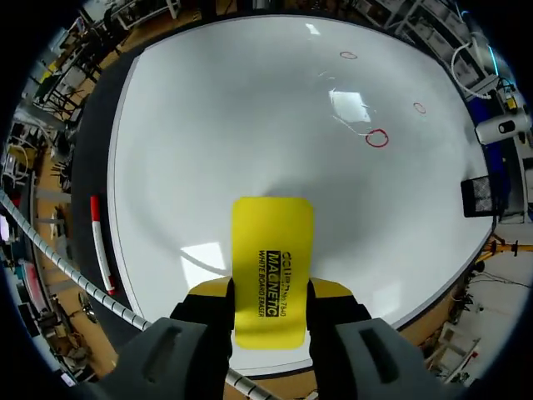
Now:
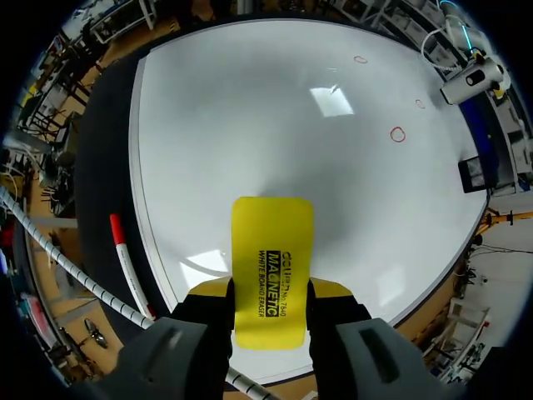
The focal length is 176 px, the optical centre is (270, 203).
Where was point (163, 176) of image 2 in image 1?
[128, 168]
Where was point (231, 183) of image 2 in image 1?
[174, 179]
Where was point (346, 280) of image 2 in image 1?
hidden
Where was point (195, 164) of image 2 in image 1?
[151, 160]
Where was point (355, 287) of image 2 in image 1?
hidden
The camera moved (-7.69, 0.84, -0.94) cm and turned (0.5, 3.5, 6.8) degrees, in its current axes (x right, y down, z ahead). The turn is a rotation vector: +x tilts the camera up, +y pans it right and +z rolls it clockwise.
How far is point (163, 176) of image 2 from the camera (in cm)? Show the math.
Same point in image 1: (128, 168)
Lens distortion: too large to triangulate
Estimated depth ≈ 16.3 cm
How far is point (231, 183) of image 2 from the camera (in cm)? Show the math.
Same point in image 1: (174, 179)
Lens distortion: too large to triangulate
Estimated depth ≈ 16.8 cm
